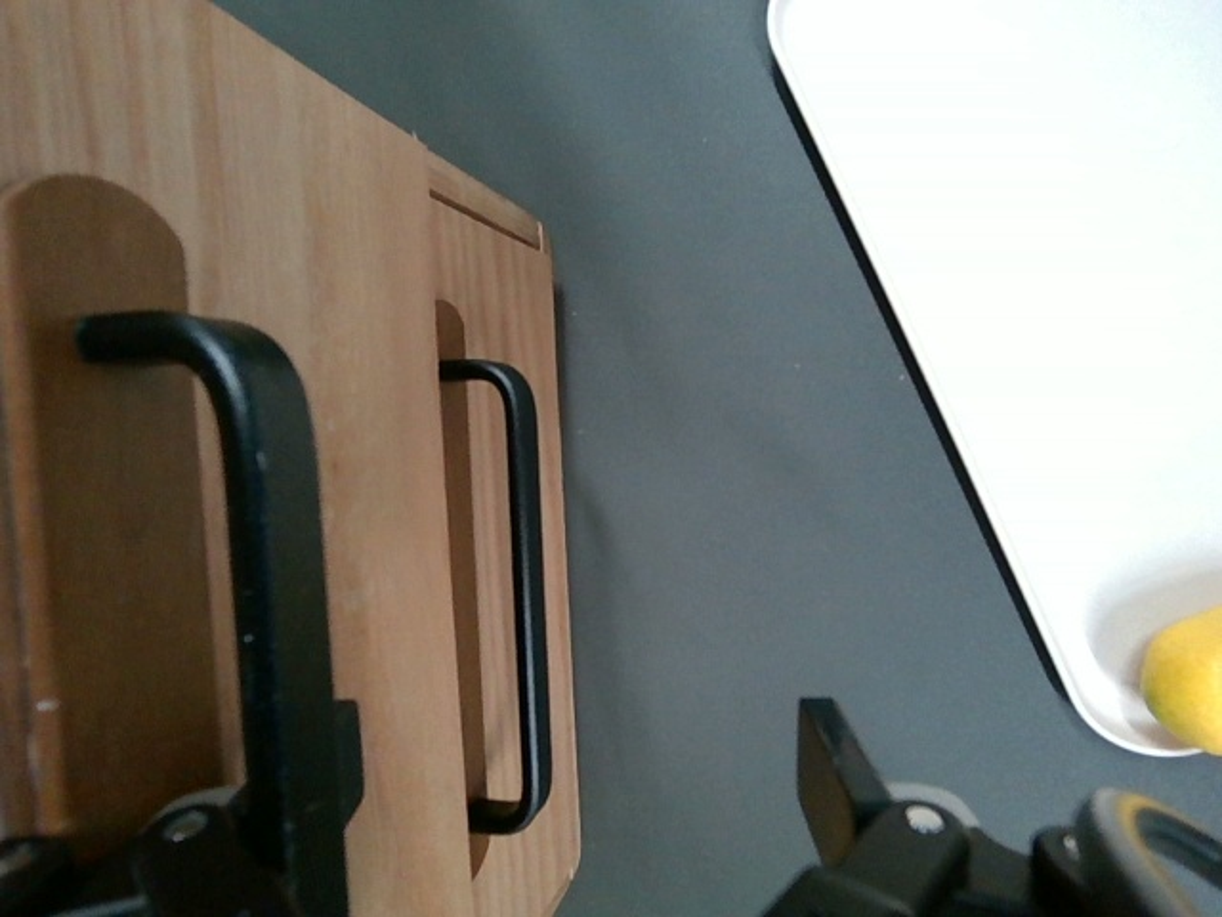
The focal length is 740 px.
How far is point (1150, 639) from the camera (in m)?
0.31
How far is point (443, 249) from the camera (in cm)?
26.5
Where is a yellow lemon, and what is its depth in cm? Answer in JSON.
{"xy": [1180, 667], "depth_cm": 28.2}
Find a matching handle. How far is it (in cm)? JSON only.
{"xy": [489, 816], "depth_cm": 26.3}
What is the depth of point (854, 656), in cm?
35.4
